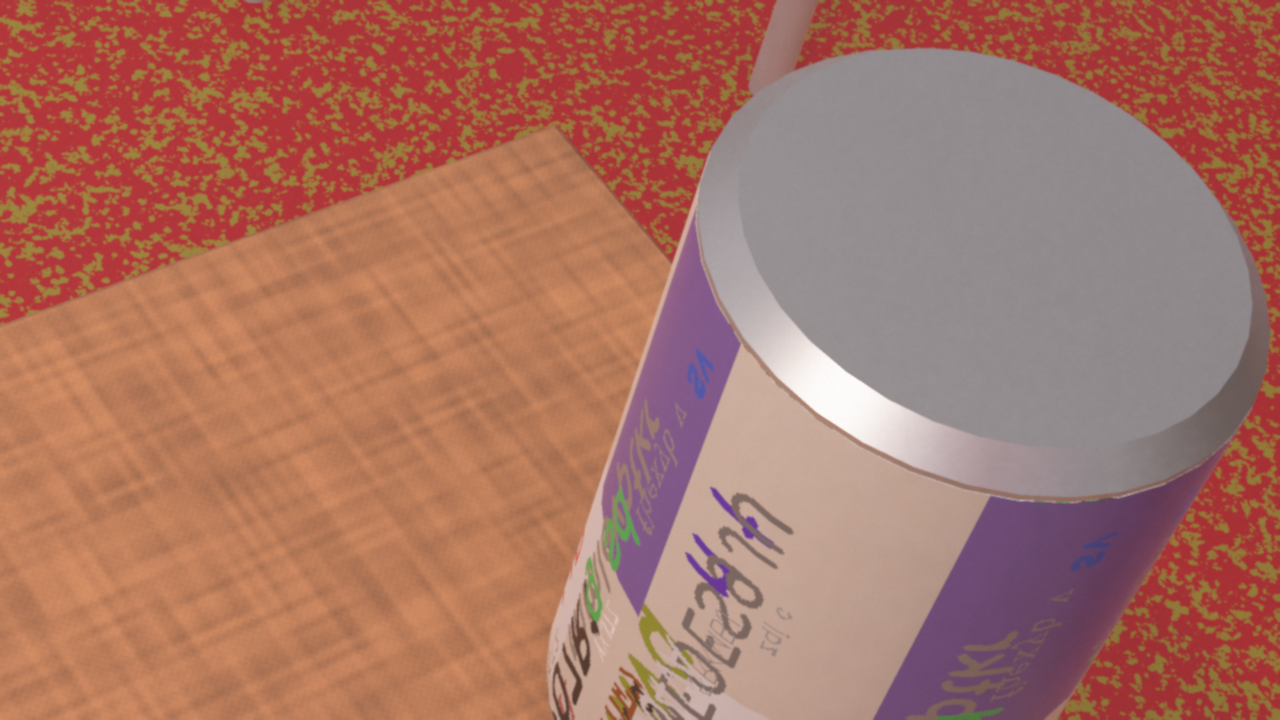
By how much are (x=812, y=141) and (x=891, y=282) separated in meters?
0.02

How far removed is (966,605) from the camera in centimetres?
31.3

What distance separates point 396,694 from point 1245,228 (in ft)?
5.25

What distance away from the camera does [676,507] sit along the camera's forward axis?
32.8 centimetres

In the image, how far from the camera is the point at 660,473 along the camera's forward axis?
33.0 cm

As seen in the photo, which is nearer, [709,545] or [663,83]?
[709,545]

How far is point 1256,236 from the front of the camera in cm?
190.0

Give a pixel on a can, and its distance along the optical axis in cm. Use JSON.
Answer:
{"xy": [909, 404], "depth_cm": 29.6}

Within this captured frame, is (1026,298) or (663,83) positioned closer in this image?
(1026,298)

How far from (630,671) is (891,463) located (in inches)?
2.83

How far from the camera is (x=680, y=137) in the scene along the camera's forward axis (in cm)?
183.7

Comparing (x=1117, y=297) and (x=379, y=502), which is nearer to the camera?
(x=1117, y=297)

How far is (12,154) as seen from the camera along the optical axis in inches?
66.64

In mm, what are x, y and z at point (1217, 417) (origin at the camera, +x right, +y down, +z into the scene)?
(69, 7, 307)

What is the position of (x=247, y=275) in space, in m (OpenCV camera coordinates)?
(-0.066, -0.014, 0.432)

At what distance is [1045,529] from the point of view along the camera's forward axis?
302 millimetres

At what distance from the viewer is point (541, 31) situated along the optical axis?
187.7 cm

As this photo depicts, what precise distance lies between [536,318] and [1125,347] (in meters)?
0.15
